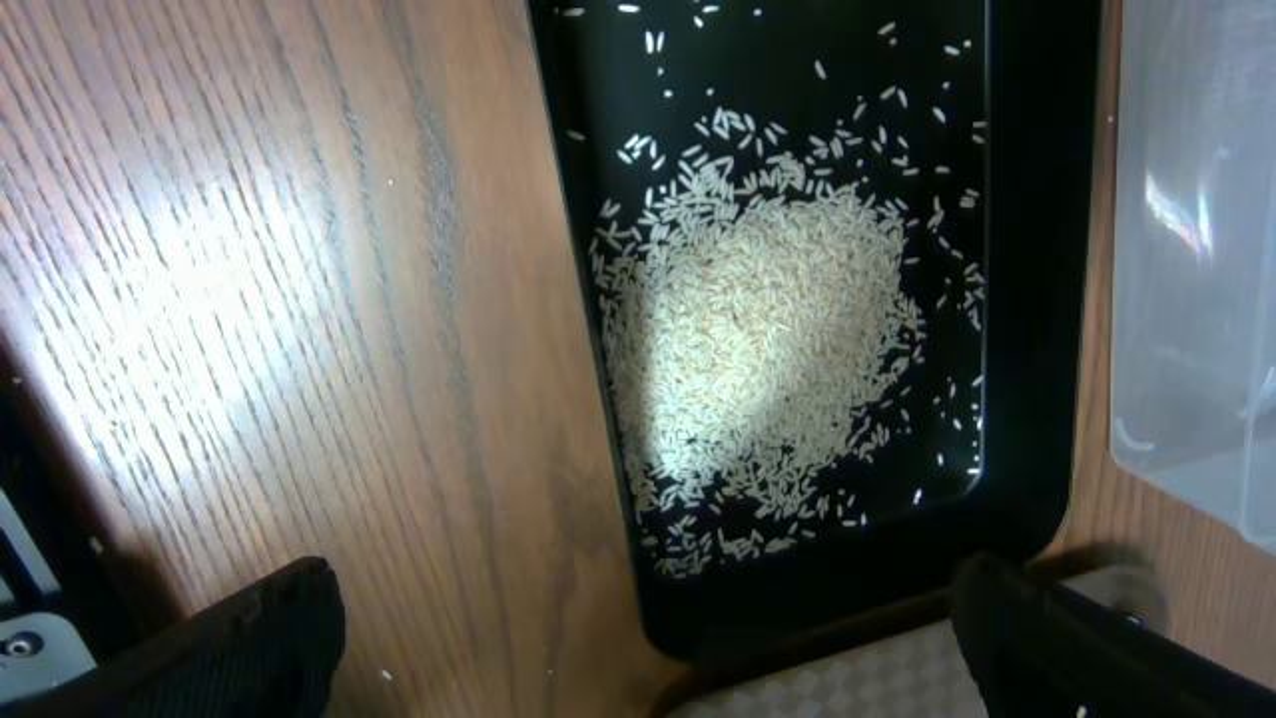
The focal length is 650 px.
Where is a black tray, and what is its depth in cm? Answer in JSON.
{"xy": [720, 611], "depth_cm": 28.1}
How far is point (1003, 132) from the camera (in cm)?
25.3
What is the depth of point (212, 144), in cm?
20.2
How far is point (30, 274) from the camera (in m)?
0.201
